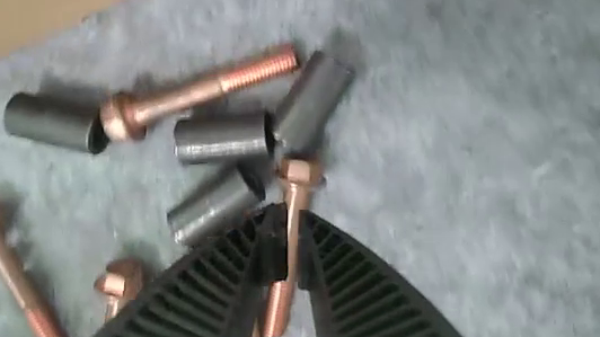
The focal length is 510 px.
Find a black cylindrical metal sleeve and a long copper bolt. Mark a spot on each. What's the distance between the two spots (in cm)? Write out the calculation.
Black cylindrical metal sleeve: at (46, 120), depth ≈ 18.8 cm
Long copper bolt: at (126, 115), depth ≈ 18.5 cm
Offset in the image plane ≈ 3.1 cm
Depth offset = 18.8 - 18.5 = 0.3 cm
Straight-line distance = √(offset in the image plane² + depth offset²) = √(3.1² + 0.3²) = 3.1 cm
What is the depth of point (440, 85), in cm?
19.1
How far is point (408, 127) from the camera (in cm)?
19.3
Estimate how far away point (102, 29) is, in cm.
19.9
